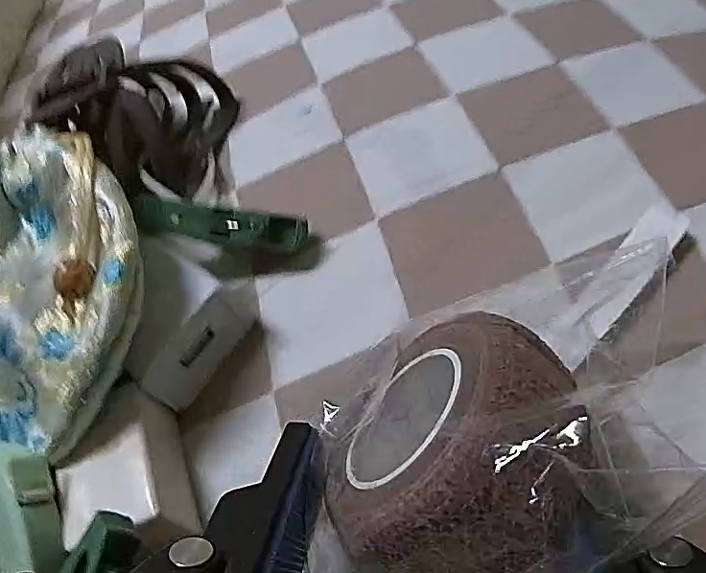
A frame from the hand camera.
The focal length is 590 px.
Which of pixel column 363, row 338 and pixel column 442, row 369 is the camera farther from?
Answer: pixel column 363, row 338
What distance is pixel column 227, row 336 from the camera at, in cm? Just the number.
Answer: 15.5
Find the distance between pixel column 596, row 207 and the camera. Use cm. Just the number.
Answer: 15.1
